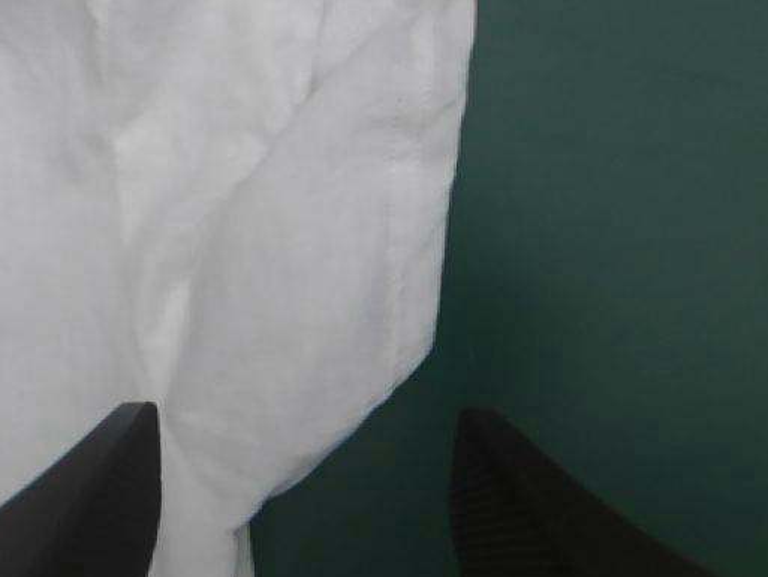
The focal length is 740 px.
**What's the approach distance from the fingertips to the cloth at column 128, row 170? (in cm)**
It's 12.6 centimeters.

**Before grasping the cloth at column 128, row 170, what lateral and vertical alignment move is needed? (in cm)**
Slide 5.5 centimeters to the left and 1.8 centimeters up.

